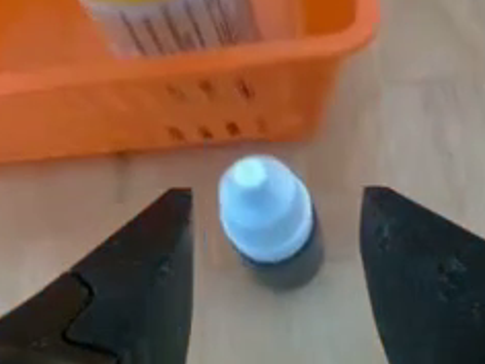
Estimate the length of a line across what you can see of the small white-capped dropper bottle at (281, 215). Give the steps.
Real size ~ 1.8 cm
Opposite edges: (230, 242), (311, 201)
Apparent size = sqrt((311 - 230)**2 + (242 - 201)**2) = 91 px
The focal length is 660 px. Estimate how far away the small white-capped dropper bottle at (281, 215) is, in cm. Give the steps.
Depth = focal length * real size / apparent size = 660 * 1.8 / 91 = 13.1 cm
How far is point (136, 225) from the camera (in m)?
0.088
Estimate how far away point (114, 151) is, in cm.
17.0
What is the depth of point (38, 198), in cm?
17.8
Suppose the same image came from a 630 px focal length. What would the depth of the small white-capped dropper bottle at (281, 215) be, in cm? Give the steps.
Depth = focal length * real size / apparent size = 630 * 1.8 / 91 = 12.5 cm
